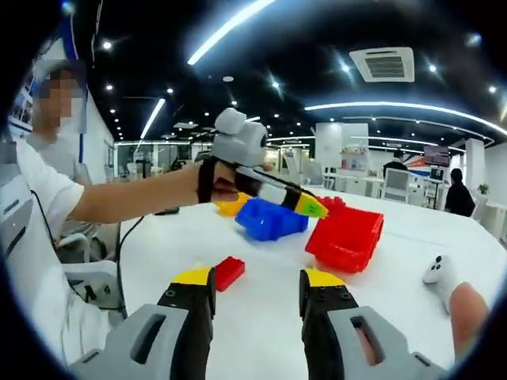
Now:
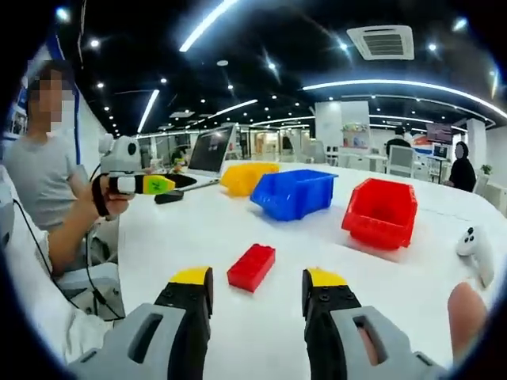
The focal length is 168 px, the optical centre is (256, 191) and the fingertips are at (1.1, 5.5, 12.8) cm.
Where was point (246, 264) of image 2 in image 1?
[220, 271]
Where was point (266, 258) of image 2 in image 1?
[236, 269]
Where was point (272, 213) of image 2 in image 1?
[251, 233]
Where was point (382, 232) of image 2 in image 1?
[342, 257]
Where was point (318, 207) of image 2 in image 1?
[292, 231]
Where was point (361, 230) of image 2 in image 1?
[323, 254]
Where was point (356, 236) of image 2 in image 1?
[318, 259]
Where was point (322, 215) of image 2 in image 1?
[295, 238]
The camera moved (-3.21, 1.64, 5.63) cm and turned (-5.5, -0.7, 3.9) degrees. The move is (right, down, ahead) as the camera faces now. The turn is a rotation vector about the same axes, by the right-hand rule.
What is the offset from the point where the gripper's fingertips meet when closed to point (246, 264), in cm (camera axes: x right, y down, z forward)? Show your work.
In image 1: (220, 271)
Lens distortion: too large to triangulate
Depth by eye ≈ 17.1 cm
Right of the camera ≈ -1.1 cm
Down from the camera ≈ 8.0 cm
From the fingertips = (right, down, depth) - fingertips = (-1.1, 8.0, 17.1) - (1.1, 5.5, 12.8) = (-2.2, 2.5, 4.3) cm
Between the fingers? no
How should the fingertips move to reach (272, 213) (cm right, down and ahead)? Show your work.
In image 1: (251, 233)
Lens distortion: small
With the camera's turn undone = (251, 233) rotated by (5.5, 0.7, -3.9) degrees = (255, 216)
Parallax in x = 255 - 272 = -17 px
Pixels from centre = 255 - 256 = -1 px
Depth = (focal length × move right - pixels from centre × move ahead) / parallax = (168 × (-3.21) - (-1) × 5.63) / (-17) = (-539.28 - (-5.63)) / (-17) = -533.65 / (-17) = 31.4 cm
Right of the camera = (x - centre x) × depth / focal length = (272 - 256) × 31.4 / 168 = 3.0 cm
Down from the camera = (y - centre y) × depth / focal length = (213 - 191) × 31.4 / 168 = 4.1 cm
From the fingertips = (right, down, depth) - fingertips = (3.0, 4.1, 31.4) - (1.1, 5.5, 12.8) = (1.9, -1.4, 18.6) cm
Between the fingers? no
